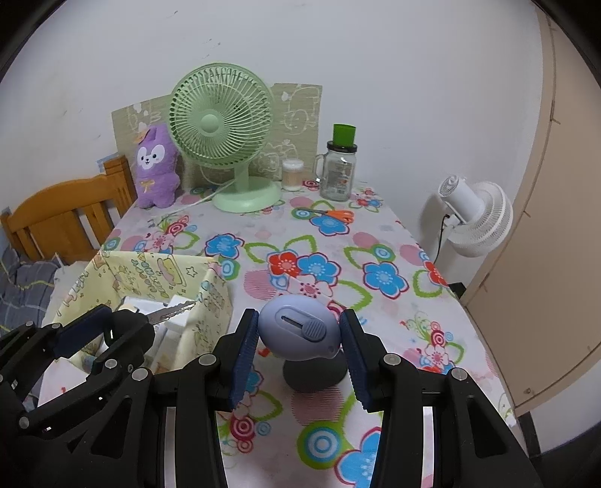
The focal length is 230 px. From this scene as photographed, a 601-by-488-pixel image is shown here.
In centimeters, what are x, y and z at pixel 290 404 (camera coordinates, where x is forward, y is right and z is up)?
(21.2, -0.9, -15.8)

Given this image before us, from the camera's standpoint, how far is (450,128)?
1.840ft

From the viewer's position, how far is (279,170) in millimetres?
625

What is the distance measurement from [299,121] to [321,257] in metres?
0.389

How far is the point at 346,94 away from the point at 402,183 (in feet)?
1.159

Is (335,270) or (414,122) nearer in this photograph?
(335,270)

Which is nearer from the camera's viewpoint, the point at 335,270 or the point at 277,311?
the point at 277,311

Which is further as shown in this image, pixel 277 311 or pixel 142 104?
pixel 142 104

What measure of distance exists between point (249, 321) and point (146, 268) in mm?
219

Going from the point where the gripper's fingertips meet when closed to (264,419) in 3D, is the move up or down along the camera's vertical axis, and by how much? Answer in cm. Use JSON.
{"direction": "down", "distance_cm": 13.3}

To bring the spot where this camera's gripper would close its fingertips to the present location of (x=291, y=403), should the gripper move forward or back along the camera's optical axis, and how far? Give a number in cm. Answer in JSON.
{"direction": "forward", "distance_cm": 8.4}

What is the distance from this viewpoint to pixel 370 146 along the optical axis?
604 millimetres

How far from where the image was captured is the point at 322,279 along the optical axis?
0.355 metres

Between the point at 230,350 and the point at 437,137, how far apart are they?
822 millimetres

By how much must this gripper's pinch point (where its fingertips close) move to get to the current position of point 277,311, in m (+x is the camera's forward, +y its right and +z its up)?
(-0.013, -0.012, 0.009)

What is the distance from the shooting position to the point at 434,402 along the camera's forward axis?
0.061 m

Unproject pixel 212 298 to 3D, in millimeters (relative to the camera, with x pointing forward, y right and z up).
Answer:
(222, -88, -42)

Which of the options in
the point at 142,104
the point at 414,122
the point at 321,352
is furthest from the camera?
the point at 414,122

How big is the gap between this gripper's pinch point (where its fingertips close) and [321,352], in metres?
0.028

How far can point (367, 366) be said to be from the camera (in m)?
0.074

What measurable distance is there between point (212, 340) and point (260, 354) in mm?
66

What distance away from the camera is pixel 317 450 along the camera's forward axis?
172 millimetres

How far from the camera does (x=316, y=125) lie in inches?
21.64

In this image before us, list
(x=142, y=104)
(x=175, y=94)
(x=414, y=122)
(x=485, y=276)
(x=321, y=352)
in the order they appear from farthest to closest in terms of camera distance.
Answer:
(x=485, y=276)
(x=414, y=122)
(x=142, y=104)
(x=175, y=94)
(x=321, y=352)

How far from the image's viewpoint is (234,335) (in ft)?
0.303

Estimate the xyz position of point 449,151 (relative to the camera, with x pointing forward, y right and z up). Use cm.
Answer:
(62.0, 52.6, 37.0)

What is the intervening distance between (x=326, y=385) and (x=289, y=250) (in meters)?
0.241
